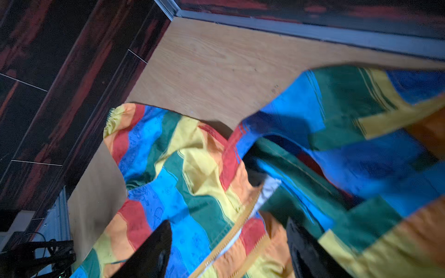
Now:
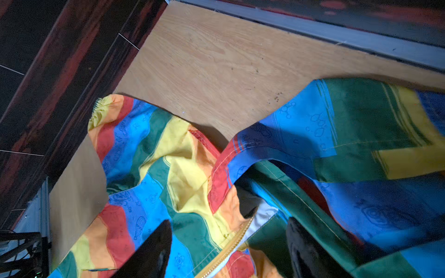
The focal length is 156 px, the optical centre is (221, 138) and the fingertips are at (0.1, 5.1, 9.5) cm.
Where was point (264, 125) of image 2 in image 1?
[264, 112]
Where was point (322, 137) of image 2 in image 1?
[313, 115]
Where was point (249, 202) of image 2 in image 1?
[256, 178]
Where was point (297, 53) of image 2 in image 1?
[288, 51]
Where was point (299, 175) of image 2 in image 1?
[296, 149]
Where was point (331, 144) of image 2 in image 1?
[320, 120]
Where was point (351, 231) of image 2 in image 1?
[342, 187]
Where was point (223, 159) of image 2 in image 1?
[231, 142]
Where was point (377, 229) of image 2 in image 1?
[362, 182]
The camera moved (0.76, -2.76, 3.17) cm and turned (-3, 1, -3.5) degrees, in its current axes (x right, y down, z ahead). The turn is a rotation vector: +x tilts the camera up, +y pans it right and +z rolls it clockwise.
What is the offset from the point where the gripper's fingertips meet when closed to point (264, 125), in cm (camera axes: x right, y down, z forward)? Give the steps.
Match in image 1: (264, 112)
Lens distortion: small, but non-square pixels can throw off triangulation
Depth: about 19.1 cm
Right of the camera = (x - centre x) * depth / focal length = (264 - 221) * 19.1 / 156 = 5.3 cm
Down from the camera = (y - centre y) * depth / focal length = (125 - 138) * 19.1 / 156 = -1.6 cm
Offset = (right, down, depth) - fingertips = (5.3, -1.6, 19.1) - (0.1, 5.1, 9.5) = (5.2, -6.7, 9.6) cm
Between the fingers? no
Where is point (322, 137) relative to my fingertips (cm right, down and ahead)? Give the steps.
Match in image 1: (313, 115)
Lens distortion: small, but non-square pixels can throw off triangulation
Depth: about 16.0 cm
Right of the camera = (x - centre x) * depth / focal length = (322 - 221) * 16.0 / 156 = 10.4 cm
Down from the camera = (y - centre y) * depth / focal length = (137 - 138) * 16.0 / 156 = -0.1 cm
Offset = (right, down, depth) - fingertips = (10.4, -0.1, 16.0) - (0.1, 5.1, 9.5) = (10.3, -5.2, 6.5) cm
Between the fingers? no
